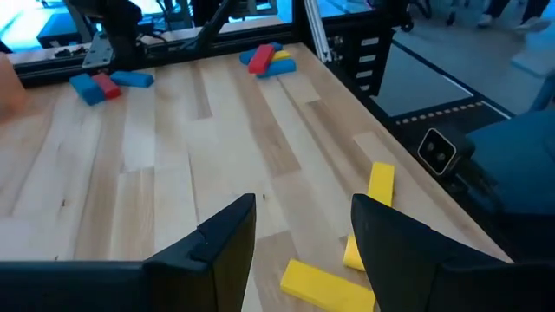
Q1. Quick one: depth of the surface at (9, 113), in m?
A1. 0.455m

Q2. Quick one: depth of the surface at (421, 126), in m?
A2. 1.587m

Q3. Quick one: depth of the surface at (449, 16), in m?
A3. 2.647m

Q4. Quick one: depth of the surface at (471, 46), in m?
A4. 2.312m

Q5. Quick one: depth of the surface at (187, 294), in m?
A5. 0.045m

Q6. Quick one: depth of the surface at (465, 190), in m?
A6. 0.309m

